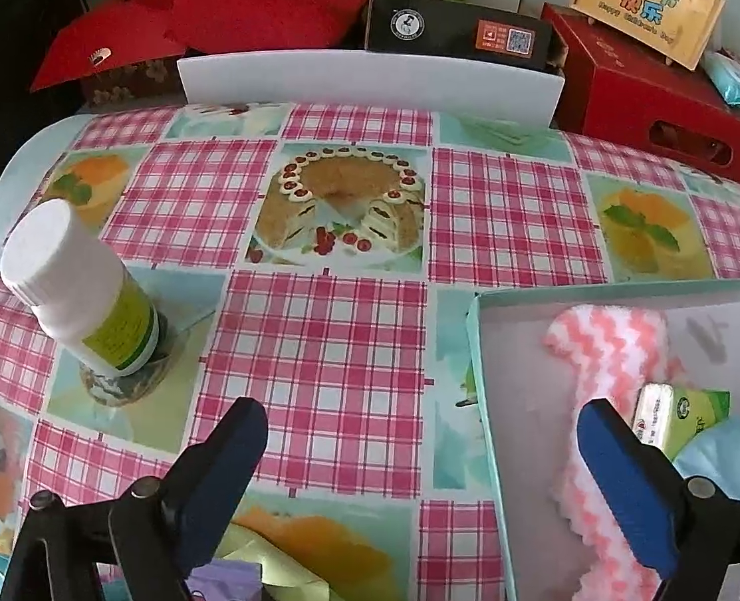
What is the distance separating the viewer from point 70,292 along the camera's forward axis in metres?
0.150

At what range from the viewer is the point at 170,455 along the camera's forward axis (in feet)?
0.628

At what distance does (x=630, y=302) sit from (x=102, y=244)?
0.301m

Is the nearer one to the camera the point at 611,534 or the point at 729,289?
the point at 611,534

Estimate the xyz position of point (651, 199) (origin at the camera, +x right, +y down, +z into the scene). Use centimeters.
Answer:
(23.7, -8.6, 27.9)

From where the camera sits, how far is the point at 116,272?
0.588ft

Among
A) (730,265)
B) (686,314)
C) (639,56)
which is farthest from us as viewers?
(639,56)

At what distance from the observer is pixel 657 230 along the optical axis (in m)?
0.264

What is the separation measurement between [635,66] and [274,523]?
0.559 m

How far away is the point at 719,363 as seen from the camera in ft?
0.661

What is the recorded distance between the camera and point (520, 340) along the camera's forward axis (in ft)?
0.709

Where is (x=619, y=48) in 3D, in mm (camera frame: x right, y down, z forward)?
(314, -331, 380)

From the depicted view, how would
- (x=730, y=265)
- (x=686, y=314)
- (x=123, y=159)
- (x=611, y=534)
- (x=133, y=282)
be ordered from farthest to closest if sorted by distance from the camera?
1. (x=123, y=159)
2. (x=730, y=265)
3. (x=686, y=314)
4. (x=133, y=282)
5. (x=611, y=534)

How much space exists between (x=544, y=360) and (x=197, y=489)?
191 millimetres

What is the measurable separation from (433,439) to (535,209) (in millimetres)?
180

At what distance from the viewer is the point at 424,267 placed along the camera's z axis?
24.8 centimetres

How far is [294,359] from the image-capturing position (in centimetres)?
22.0

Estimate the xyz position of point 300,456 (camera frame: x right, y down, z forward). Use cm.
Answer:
(-3.6, 7.7, 19.2)

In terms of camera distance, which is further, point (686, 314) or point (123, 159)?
point (123, 159)

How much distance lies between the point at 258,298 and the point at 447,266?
4.60 inches

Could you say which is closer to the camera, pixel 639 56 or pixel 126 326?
pixel 126 326

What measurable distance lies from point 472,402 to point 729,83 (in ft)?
1.838

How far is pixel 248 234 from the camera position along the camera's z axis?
26.5cm
